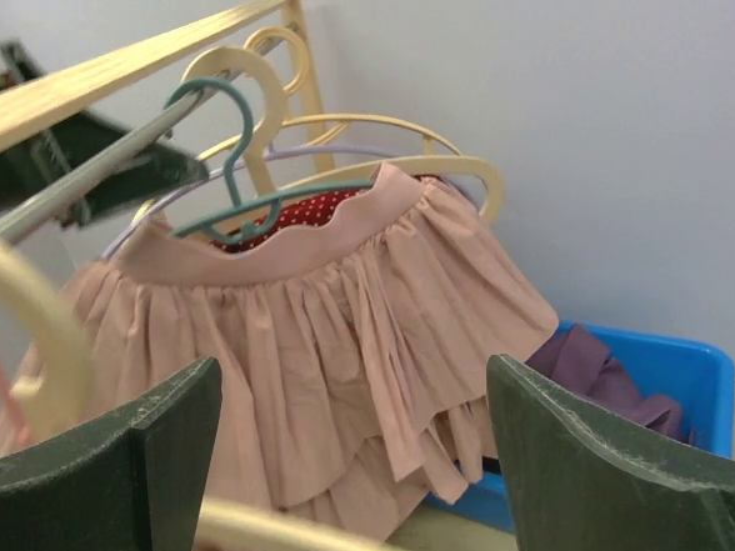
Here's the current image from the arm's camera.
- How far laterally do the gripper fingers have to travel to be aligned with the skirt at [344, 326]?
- 1.0 cm left
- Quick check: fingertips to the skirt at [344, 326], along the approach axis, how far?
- Approx. 17.9 cm
